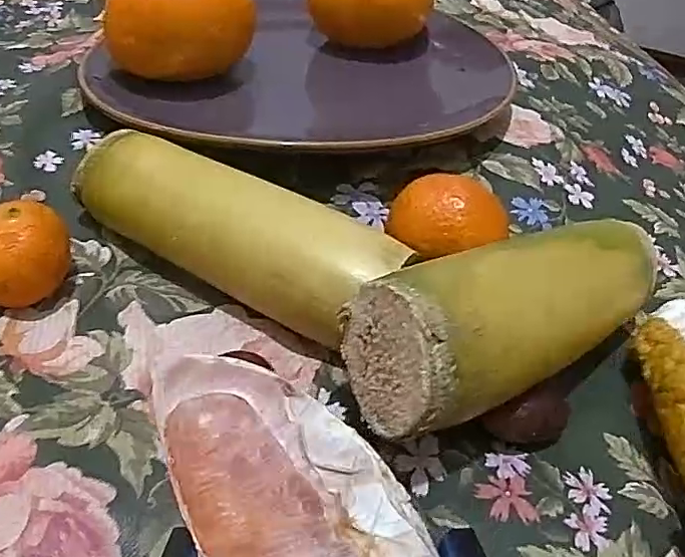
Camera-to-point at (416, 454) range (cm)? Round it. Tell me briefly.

Depth: 15 centimeters.

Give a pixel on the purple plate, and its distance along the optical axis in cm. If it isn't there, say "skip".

(296, 92), 27 centimeters

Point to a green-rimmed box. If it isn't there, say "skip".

skip

